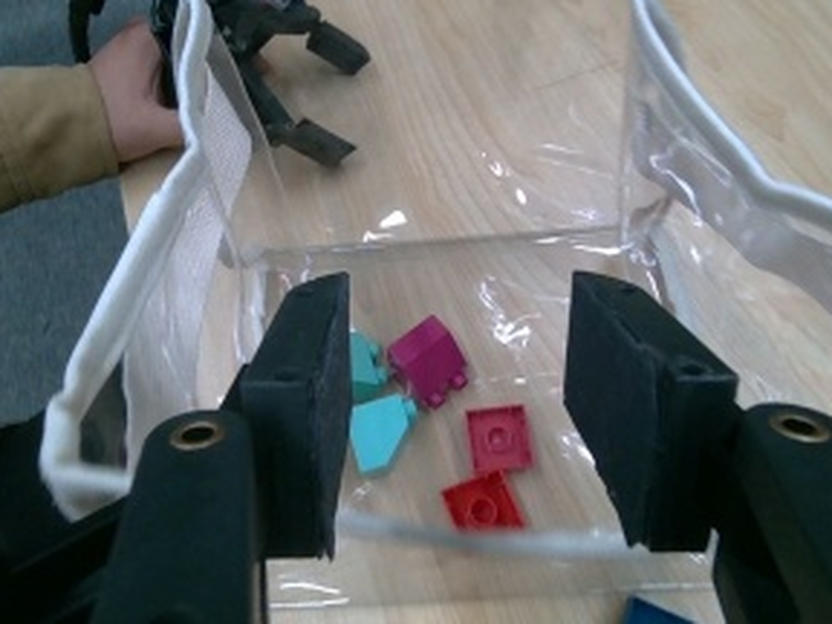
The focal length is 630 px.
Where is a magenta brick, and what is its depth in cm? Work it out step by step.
Location: (429, 356)
Edges: (405, 332), (451, 391)
Apparent size = √((451 − 405)² + (391 − 332)²) = 75 px
Actual size ≈ 4.1 cm
Depth = focal length × actual size ÷ apparent size = 630 × 4.1 ÷ 75 = 34.4 cm
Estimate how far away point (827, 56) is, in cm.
43.3
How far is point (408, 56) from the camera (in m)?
0.450
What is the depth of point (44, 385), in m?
1.027
